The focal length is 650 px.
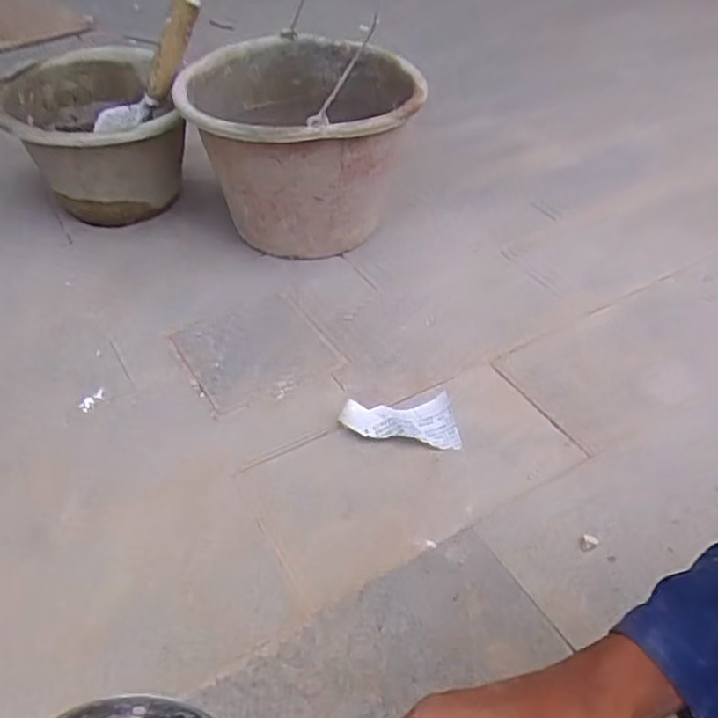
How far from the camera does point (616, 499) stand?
1.893 feet

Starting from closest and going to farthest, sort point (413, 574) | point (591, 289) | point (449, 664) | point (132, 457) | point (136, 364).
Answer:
1. point (449, 664)
2. point (413, 574)
3. point (132, 457)
4. point (136, 364)
5. point (591, 289)

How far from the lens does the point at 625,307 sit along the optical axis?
0.78 m

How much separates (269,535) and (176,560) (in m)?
0.08

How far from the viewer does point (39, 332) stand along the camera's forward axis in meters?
0.70

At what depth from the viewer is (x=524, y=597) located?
1.700ft

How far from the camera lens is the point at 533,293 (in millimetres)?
797

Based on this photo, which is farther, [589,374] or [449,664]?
[589,374]

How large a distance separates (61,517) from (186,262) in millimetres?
372

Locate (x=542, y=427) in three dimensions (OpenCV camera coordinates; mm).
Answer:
(182, 68, 643)

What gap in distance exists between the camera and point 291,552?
0.53 meters

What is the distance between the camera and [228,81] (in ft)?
2.71

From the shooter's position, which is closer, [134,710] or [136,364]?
[134,710]

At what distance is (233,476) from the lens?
0.59 meters

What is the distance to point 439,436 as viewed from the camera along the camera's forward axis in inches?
24.65

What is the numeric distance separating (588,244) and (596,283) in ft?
0.32

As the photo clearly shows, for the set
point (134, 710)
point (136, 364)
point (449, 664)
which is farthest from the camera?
point (136, 364)

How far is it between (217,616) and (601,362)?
47.4 cm

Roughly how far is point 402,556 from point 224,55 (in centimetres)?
63.1

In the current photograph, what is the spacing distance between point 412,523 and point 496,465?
0.11 meters

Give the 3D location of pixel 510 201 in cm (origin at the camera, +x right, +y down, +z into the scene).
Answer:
(23.2, -24.1, 99.1)

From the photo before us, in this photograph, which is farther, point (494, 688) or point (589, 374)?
point (589, 374)

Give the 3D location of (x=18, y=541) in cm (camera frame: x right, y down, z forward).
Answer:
(-27.9, 15.0, 53.3)
